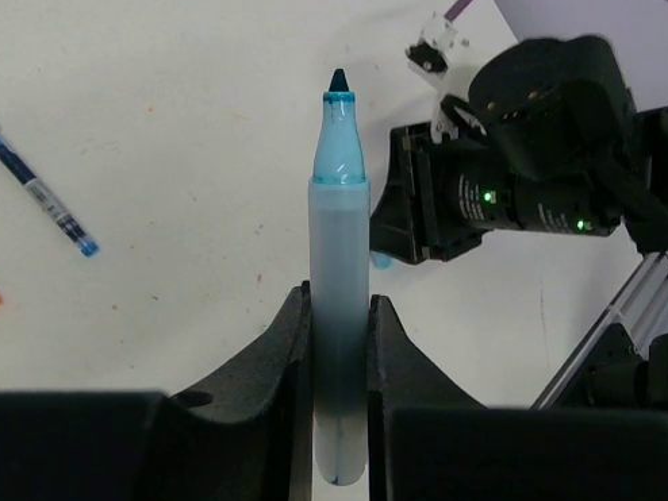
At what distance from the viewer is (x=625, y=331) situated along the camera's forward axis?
2.021 ft

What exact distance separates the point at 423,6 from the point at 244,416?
633 mm

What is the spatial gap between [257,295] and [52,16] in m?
0.248

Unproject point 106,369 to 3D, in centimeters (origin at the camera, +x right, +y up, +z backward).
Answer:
(-14.3, -7.5, -34.2)

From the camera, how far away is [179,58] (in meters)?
0.428

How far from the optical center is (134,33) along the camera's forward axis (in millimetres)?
415

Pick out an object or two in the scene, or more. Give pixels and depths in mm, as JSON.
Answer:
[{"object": "light blue marker", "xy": [340, 224], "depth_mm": 118}, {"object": "thin dark blue pen", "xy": [27, 177], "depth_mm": 345}]

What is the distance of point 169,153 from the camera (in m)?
0.402

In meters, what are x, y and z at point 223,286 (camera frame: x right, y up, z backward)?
(-0.080, -0.027, -0.394)

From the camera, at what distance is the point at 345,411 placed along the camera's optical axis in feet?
0.424

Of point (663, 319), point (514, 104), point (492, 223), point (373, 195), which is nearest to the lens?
point (514, 104)

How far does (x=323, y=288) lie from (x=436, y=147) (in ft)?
0.819

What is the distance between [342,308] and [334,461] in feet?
0.135

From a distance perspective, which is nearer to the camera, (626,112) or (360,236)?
(360,236)

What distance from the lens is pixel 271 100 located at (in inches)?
18.12

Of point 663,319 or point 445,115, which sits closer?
point 445,115

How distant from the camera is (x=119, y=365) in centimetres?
34.7

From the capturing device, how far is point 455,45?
350mm
